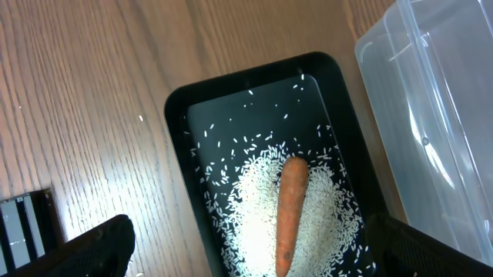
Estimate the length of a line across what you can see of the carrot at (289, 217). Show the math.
Actual span ≈ 2.3 cm
Edges: (277, 215), (299, 219)
Apparent span = √((299 − 277)² + (219 − 215)²) = 22 px
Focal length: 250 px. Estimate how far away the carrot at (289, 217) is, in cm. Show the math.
Depth = focal length × actual span ÷ apparent span = 250 × 2.3 ÷ 22 = 26.1 cm
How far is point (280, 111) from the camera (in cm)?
29.0
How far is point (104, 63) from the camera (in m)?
0.27
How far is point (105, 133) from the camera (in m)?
0.27
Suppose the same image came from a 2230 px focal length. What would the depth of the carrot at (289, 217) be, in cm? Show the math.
Depth = focal length × actual span ÷ apparent span = 2230 × 2.3 ÷ 22 = 233.1 cm
